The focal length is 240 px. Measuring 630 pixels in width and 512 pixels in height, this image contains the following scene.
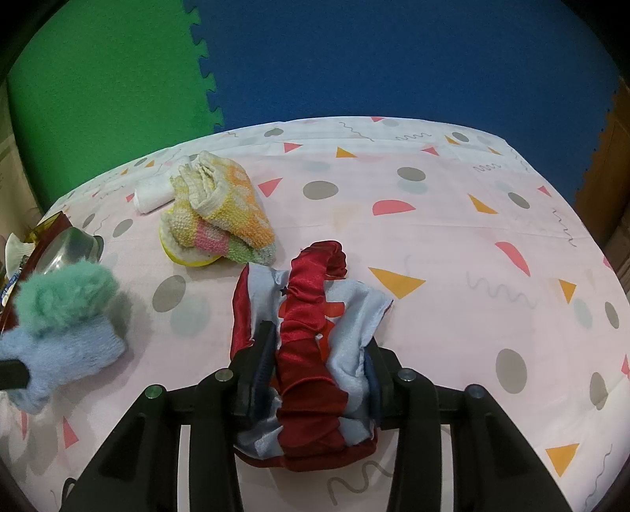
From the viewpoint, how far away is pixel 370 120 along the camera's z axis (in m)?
0.35

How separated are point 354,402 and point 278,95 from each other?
444 millimetres

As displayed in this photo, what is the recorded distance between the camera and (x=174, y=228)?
124mm

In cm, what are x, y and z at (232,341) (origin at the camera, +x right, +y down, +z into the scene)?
(-4.5, 4.6, 12.0)

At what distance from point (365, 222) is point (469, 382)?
0.439ft

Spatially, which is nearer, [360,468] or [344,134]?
[360,468]

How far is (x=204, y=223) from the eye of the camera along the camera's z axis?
127 millimetres

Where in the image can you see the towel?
[67, 355]

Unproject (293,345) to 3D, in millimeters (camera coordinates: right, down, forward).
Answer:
(-9, 37, 95)

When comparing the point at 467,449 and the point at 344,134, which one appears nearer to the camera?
the point at 467,449

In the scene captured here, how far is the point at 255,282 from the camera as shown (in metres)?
0.13

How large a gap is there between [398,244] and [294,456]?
0.478ft

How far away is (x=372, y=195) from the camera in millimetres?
208

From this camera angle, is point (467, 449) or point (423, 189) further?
point (423, 189)

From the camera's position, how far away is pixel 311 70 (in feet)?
1.05

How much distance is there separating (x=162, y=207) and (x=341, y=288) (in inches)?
9.14

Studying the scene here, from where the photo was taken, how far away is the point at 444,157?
10.48 inches

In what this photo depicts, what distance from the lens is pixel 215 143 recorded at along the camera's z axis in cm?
35.1
